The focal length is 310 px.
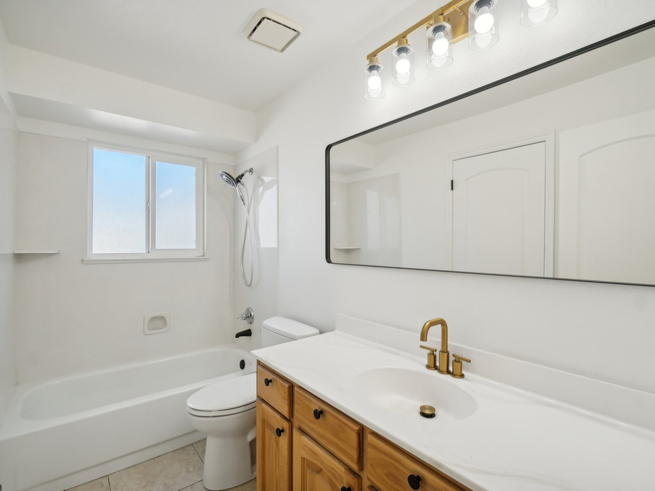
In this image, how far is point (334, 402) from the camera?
0.99 m

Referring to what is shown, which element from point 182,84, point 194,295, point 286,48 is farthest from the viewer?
point 194,295

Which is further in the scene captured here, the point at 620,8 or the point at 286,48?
the point at 286,48

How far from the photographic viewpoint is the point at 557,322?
0.99m

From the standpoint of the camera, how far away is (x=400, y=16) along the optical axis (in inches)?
57.8

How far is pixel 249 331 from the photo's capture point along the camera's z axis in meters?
2.61

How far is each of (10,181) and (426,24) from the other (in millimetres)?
2444

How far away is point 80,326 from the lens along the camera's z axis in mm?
2357

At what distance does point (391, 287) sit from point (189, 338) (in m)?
2.10

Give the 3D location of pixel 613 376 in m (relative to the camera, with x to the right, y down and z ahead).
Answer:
(0.81, 0.37, 0.89)

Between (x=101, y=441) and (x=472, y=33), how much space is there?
8.99 ft

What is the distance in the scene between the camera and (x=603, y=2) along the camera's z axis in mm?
898

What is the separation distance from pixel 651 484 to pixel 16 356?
10.3 feet

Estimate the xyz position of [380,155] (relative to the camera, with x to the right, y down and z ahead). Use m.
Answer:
(0.26, -0.45, 1.56)

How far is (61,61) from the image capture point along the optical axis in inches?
76.0

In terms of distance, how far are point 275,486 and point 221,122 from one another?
242cm

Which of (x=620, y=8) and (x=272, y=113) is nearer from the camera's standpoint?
(x=620, y=8)

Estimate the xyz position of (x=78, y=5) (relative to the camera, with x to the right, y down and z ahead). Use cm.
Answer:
(-118, -114, 150)

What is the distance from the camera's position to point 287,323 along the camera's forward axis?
2.03 m

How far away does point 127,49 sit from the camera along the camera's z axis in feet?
6.02

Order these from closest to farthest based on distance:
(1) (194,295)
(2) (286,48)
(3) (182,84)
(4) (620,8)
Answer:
(4) (620,8) → (2) (286,48) → (3) (182,84) → (1) (194,295)

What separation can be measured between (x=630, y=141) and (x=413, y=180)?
704 millimetres

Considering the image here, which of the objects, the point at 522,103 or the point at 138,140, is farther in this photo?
the point at 138,140
